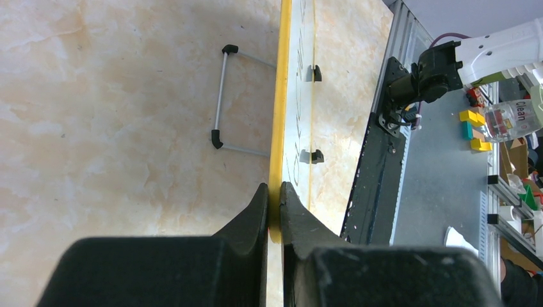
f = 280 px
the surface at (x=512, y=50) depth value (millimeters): 432
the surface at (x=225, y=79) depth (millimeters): 394
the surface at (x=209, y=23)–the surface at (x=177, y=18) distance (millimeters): 45
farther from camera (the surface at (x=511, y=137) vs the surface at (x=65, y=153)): surface at (x=511, y=137)
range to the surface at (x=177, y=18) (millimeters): 372
